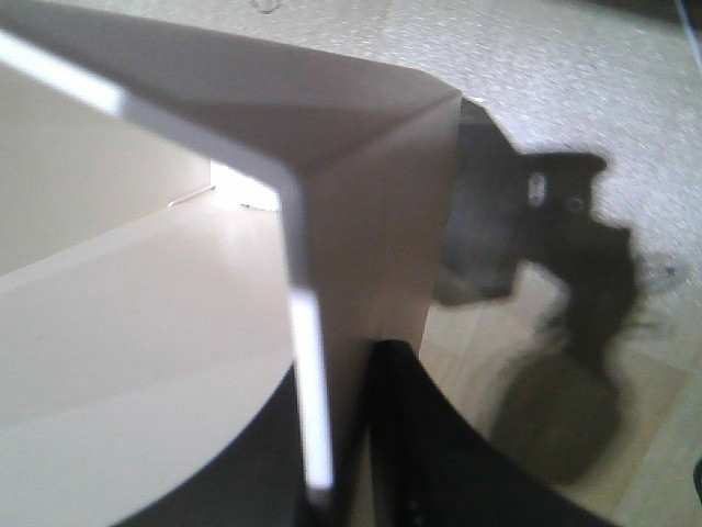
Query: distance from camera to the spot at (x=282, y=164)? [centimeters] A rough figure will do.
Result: 7 cm.
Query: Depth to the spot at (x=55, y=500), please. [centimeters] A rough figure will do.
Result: 22 cm.
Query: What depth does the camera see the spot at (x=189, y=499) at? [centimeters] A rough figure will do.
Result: 6 cm.
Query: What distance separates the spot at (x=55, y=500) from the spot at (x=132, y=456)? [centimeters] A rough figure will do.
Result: 3 cm.
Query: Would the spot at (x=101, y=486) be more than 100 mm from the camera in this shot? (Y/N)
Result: Y.
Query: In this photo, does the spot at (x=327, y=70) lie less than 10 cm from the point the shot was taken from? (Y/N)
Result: N.
